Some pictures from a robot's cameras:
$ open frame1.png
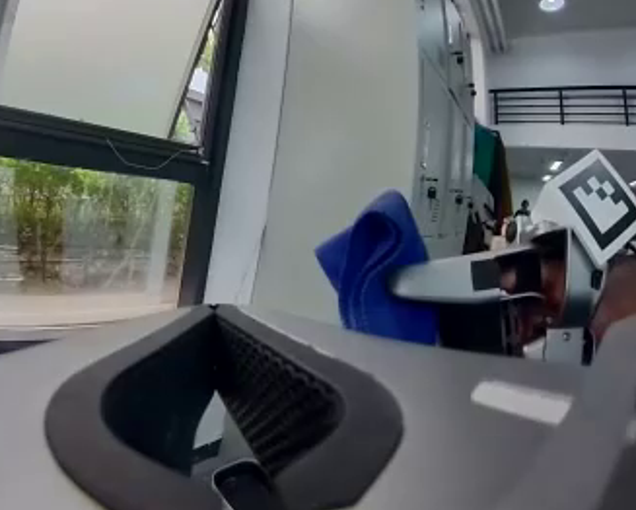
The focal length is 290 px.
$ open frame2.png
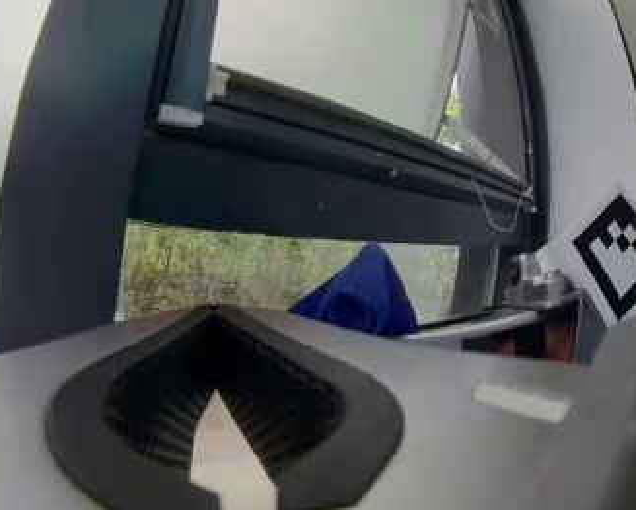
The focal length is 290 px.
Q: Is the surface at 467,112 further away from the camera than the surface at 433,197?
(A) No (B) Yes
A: (B) Yes
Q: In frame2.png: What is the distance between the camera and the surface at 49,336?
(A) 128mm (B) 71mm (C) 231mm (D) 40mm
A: (A) 128mm
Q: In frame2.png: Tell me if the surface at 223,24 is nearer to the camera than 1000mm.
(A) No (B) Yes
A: (B) Yes
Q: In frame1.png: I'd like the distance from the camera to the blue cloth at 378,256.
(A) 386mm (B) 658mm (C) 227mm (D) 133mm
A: (C) 227mm
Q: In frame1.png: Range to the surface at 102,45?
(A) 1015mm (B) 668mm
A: (B) 668mm
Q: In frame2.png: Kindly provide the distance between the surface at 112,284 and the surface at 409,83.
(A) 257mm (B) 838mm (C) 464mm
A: (B) 838mm
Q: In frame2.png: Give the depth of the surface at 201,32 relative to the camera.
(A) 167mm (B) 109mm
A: (A) 167mm
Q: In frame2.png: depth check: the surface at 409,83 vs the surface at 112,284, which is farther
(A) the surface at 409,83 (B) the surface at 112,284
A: (A) the surface at 409,83
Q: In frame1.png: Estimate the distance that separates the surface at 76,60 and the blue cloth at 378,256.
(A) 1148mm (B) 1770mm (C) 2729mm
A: (A) 1148mm
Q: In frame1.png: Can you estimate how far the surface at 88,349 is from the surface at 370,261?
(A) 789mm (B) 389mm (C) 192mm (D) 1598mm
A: (C) 192mm
